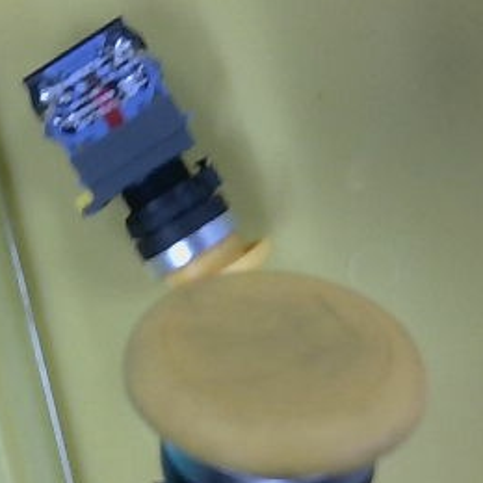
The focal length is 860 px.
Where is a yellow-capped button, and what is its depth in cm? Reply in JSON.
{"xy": [275, 374], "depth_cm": 12.0}
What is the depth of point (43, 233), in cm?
26.2
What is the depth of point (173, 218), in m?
0.23
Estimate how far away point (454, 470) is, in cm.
27.6
